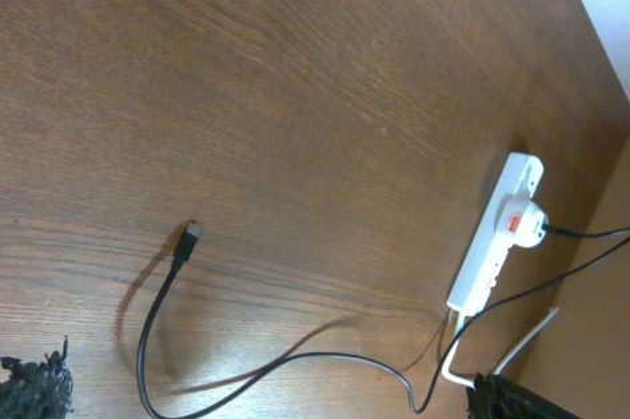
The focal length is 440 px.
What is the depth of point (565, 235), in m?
0.735
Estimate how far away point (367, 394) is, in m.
0.501
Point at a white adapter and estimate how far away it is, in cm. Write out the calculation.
Pixel: (513, 219)
Edge pixels: (474, 313), (540, 163)
Apparent size = sqrt((540 - 474)^2 + (313 - 163)^2) = 164 px
Physical size ≈ 20.1 cm
Distance = focal length * physical size / apparent size = 440 * 20.1 / 164 = 53.9 cm
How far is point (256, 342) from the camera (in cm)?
36.2
